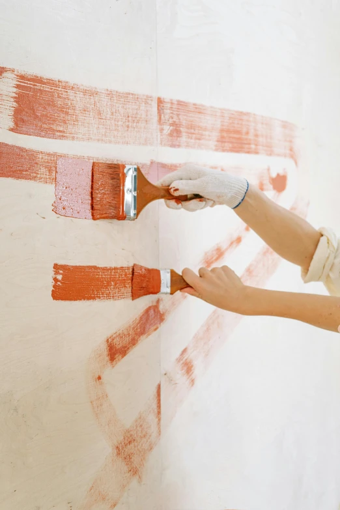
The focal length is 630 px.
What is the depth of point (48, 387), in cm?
98.0
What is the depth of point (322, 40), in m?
1.309
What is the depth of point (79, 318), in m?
1.013
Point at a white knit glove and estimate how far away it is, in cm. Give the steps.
Location: (204, 188)
Edges: (157, 184), (247, 191)
Size in the image = √((247 − 157)² + (191 − 184)²) = 90 px
True size ≈ 14.5 cm
Distance from the camera = focal length × true size / size in the image = 630 × 14.5 / 90 = 101.5 cm
